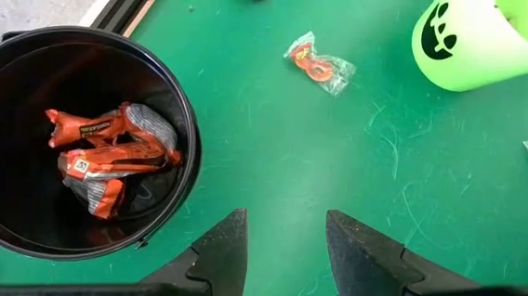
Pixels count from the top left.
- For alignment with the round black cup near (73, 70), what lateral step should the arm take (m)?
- Left 0.152 meters.
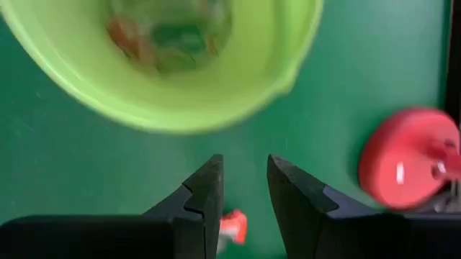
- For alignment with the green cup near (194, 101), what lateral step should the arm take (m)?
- Left 0.033 meters.
